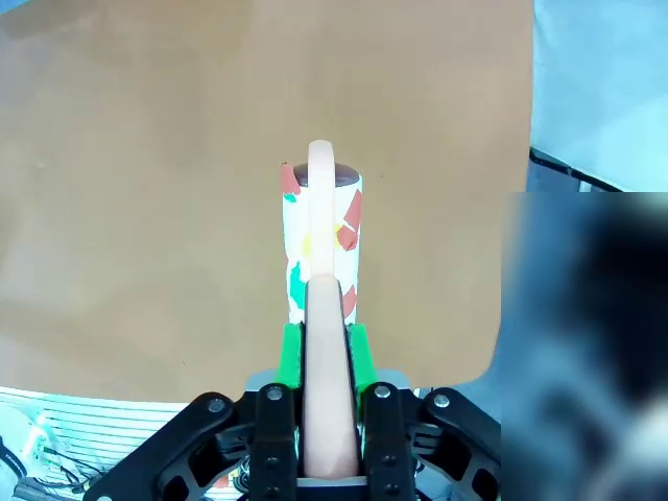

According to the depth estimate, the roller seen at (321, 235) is 6.7 in from the camera.
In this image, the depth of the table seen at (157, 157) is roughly 15.2 in.
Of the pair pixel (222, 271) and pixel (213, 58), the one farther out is pixel (222, 271).
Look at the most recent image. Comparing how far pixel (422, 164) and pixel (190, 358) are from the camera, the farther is pixel (190, 358).
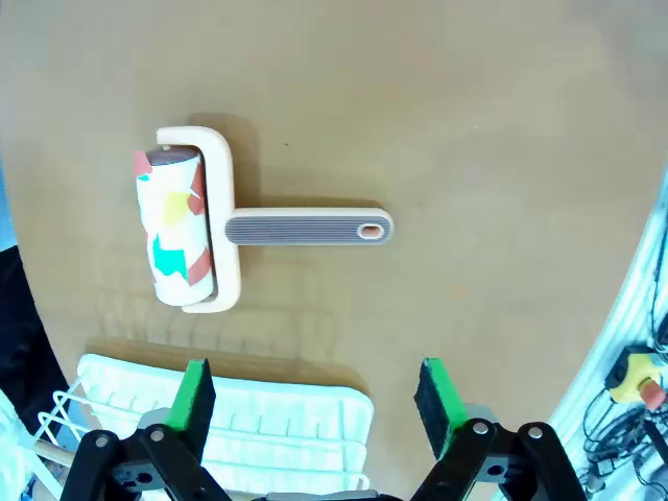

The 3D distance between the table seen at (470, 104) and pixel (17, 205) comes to 16.0 in.
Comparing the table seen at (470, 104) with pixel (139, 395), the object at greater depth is pixel (139, 395).
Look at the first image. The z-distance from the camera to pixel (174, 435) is 3.6 in.
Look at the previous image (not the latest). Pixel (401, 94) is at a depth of 15.0 in.
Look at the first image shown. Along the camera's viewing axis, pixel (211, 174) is 15.7 in out.
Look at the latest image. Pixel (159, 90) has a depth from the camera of 9.1 in.
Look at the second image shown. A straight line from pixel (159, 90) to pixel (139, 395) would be 11.2 in long.
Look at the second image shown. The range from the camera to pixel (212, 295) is 10.5 in.
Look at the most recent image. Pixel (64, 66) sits 8.7 in from the camera.
